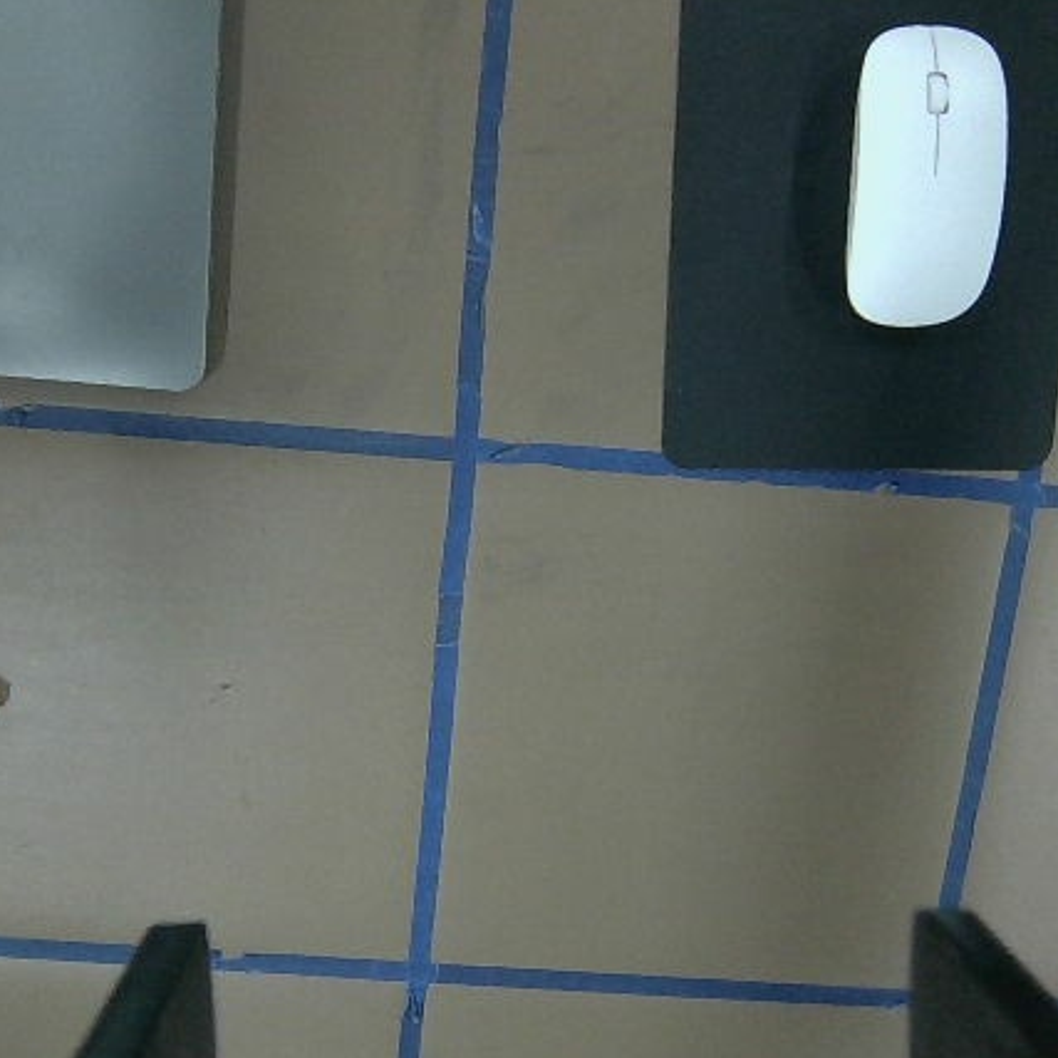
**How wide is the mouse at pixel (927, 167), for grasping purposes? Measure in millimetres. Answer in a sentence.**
The true width of the mouse at pixel (927, 167) is 58 millimetres.

